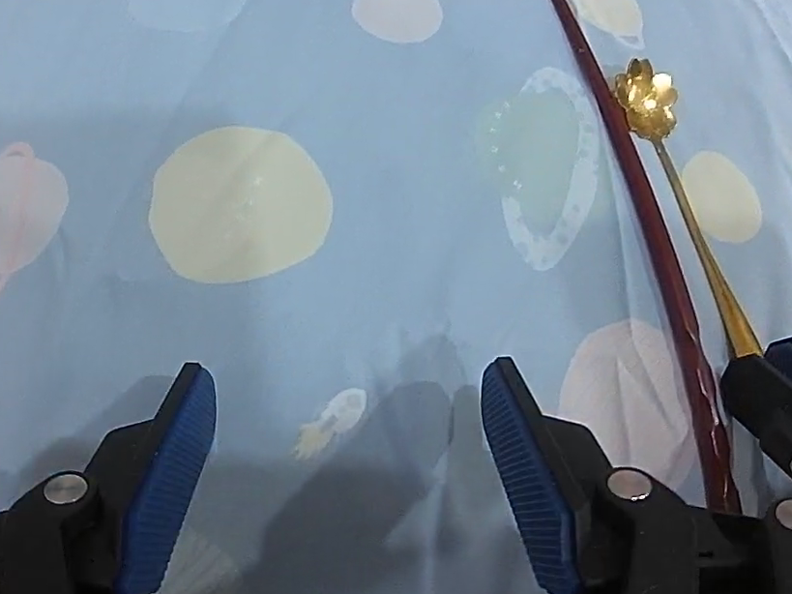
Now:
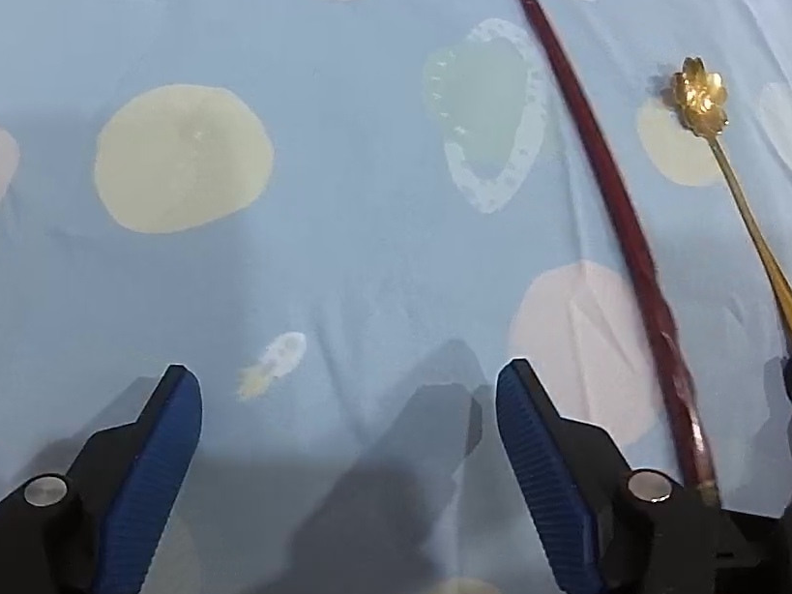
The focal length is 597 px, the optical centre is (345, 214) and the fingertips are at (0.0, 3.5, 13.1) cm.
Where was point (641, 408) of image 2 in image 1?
[680, 463]
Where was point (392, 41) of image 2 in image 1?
[449, 88]
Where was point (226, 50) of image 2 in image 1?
[283, 91]
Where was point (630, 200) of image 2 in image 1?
[674, 254]
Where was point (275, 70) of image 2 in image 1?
[333, 115]
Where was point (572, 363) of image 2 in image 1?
[616, 419]
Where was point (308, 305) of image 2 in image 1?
[367, 360]
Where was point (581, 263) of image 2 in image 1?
[628, 321]
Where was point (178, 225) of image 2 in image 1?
[237, 276]
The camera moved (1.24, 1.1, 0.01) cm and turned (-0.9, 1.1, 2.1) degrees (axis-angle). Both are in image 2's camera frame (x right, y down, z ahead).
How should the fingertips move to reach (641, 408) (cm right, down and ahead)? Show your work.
In image 1: (680, 463)
Lens distortion: too large to triangulate
Depth by eye ~ 13.2 cm
Right of the camera ~ 7.5 cm
Down from the camera ~ 4.9 cm
From the fingertips = (right, down, depth) - fingertips = (7.5, 4.9, 13.2) - (0.0, 3.5, 13.1) = (7.5, 1.4, 0.1) cm
Between the fingers? no
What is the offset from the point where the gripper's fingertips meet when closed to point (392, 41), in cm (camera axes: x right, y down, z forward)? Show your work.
In image 1: (449, 88)
Lens distortion: small
Without the rotation = (449, 88) rotated by (0.9, -1.1, -2.1) degrees = (433, 75)
Disparity in x = 433 - 392 = 41 px
Pixels from centre = 433 - 345 = 88 px
Depth = (focal length * move right - pixels from centre * move ahead) / disparity = (597 * 1.24 - 88 * 0.01) / 41 = (740.28 - 0.88) / 41 = 739.4 / 41 = 18.0 cm
Right of the camera ~ 1.5 cm
Down from the camera ~ -5.4 cm
From the fingertips = (right, down, depth) - fingertips = (1.5, -5.4, 18.0) - (0.0, 3.5, 13.1) = (1.5, -8.9, 4.9) cm
Between the fingers? no
